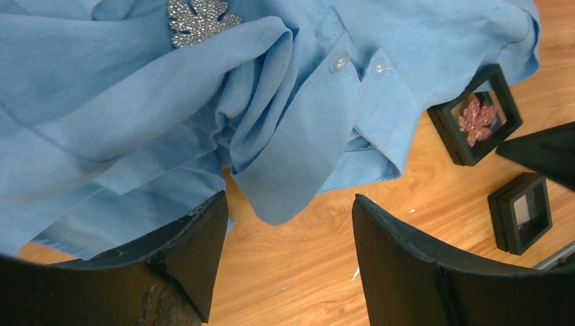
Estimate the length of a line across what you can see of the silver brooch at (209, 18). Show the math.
True size: about 3.5 cm
Endpoints: (170, 24), (236, 15)
Size in pixels = sqrt((236 - 170)^2 + (24 - 15)^2) = 67 px
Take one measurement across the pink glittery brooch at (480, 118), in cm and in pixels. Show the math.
True size: about 3.8 cm
Endpoints: (467, 133), (493, 105)
Size in pixels = sqrt((493 - 467)^2 + (133 - 105)^2) = 38 px
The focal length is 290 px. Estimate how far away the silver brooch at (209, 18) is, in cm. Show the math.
Distance from the camera = focal length * true size / size in pixels = 290 * 3.5 / 67 = 15.1 cm
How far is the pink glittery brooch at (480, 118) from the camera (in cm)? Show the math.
Distance from the camera = focal length * true size / size in pixels = 290 * 3.8 / 38 = 29.0 cm
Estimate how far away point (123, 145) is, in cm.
10.9
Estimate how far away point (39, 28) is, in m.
0.108
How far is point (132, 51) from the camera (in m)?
0.134
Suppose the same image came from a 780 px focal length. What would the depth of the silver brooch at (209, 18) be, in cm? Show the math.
Distance from the camera = focal length * true size / size in pixels = 780 * 3.5 / 67 = 40.7 cm
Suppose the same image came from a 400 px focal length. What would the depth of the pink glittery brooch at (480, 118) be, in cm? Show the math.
Distance from the camera = focal length * true size / size in pixels = 400 * 3.8 / 38 = 40.0 cm
